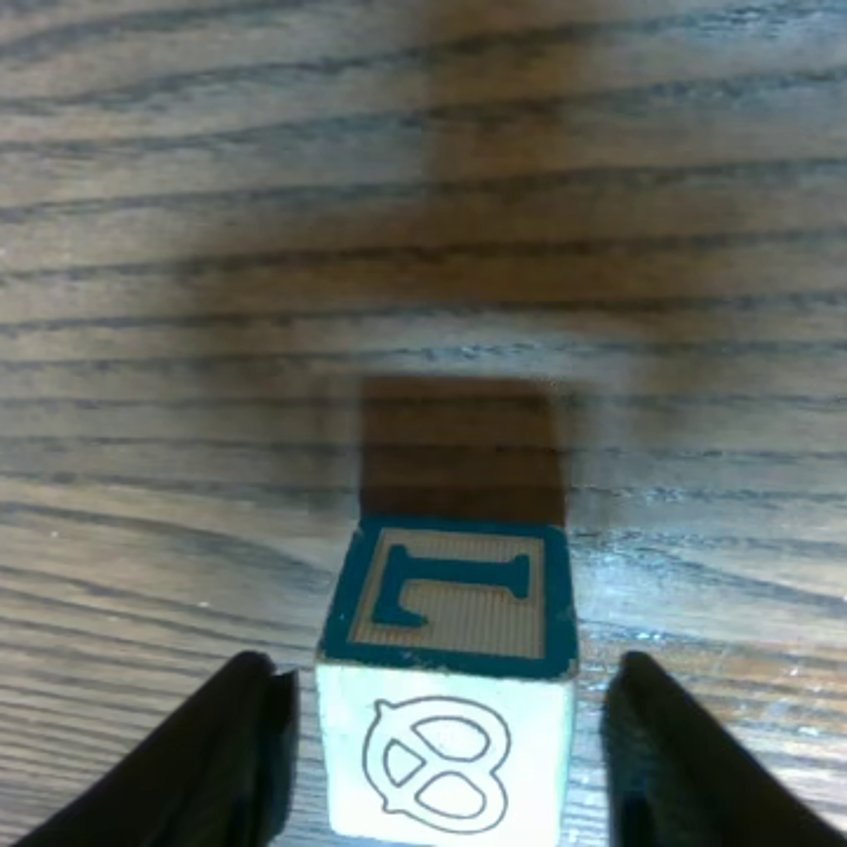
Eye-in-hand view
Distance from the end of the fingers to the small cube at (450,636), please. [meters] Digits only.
0.012

